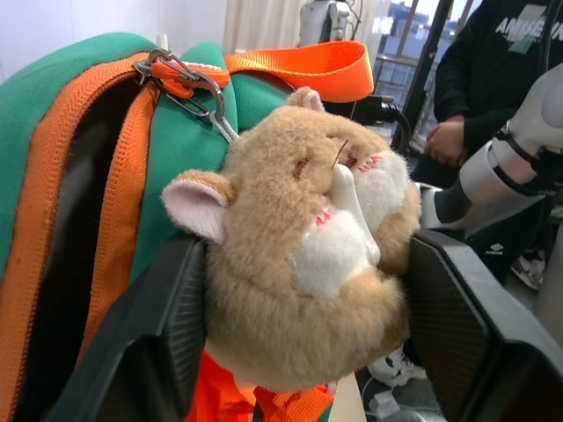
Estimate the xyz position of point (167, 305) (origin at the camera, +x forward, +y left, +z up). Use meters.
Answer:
(0.062, 0.020, -0.017)

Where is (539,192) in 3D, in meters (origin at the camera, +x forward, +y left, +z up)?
(0.287, -0.216, 0.017)

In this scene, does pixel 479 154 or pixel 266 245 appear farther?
pixel 479 154

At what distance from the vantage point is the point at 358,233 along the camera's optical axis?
8.1 cm

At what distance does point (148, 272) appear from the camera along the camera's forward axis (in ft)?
0.232

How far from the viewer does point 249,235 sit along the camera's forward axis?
0.256 ft

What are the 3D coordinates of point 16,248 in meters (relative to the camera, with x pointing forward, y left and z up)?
(0.085, 0.066, -0.009)

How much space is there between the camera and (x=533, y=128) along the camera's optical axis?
273 millimetres

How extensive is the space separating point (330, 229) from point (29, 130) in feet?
0.269

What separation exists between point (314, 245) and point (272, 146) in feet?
0.093

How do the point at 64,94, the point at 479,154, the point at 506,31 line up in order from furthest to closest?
1. the point at 506,31
2. the point at 479,154
3. the point at 64,94

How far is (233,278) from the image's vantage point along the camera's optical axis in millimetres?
77

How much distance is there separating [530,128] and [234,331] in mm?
305

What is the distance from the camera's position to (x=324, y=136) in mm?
89

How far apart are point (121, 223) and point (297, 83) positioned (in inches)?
3.52

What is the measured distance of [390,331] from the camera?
0.078 m

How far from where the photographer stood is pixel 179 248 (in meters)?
0.077

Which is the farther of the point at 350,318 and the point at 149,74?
the point at 149,74

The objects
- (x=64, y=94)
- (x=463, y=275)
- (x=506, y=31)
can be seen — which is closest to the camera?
(x=463, y=275)

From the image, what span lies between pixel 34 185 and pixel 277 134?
63 millimetres

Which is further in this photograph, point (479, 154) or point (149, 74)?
point (479, 154)

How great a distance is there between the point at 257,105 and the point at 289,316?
0.084 m

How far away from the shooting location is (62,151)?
0.090m
